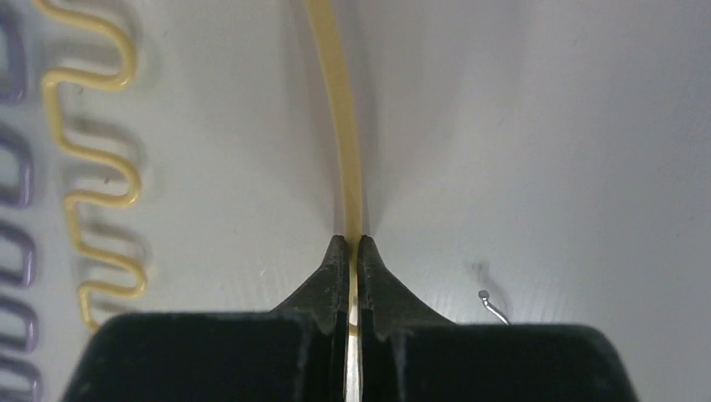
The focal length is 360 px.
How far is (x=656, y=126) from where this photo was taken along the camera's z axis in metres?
0.130

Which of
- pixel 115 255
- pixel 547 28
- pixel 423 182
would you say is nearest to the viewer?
pixel 547 28

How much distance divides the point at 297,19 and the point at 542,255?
0.447ft

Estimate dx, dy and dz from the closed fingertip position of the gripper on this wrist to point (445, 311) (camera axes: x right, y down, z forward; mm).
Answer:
(43, 36, 23)

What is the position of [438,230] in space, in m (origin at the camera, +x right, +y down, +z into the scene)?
(0.034, 0.012, 0.153)

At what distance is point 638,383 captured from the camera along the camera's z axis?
188 millimetres

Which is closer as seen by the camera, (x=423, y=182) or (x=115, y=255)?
(x=423, y=182)

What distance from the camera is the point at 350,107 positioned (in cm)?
13.1

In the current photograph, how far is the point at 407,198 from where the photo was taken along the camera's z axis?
0.147 meters

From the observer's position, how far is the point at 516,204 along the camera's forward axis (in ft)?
0.480

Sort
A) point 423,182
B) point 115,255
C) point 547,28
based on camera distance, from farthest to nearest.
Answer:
point 115,255 > point 423,182 > point 547,28

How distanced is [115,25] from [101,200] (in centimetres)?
7.2

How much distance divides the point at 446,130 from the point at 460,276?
68 mm

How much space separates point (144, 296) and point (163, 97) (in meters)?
0.101

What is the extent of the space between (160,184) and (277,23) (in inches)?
3.21

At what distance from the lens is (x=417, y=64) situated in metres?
0.125

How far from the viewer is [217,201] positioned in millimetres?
152

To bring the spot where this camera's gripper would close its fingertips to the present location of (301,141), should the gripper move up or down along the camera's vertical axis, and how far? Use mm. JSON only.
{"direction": "up", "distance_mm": 40}

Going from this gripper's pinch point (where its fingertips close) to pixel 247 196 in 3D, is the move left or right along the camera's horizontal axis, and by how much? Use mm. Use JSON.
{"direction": "left", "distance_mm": 44}

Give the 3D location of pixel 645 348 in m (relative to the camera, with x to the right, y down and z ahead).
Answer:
(0.142, 0.073, 0.177)

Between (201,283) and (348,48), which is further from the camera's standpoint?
(201,283)

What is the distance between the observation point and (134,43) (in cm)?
12.6

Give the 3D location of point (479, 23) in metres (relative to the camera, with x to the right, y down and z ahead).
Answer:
(0.040, -0.059, 0.118)

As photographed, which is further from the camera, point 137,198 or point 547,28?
point 137,198

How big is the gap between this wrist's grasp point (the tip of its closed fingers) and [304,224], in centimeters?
2.3

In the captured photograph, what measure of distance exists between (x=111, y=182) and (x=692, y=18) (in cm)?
21.9

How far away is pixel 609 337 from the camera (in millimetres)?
175
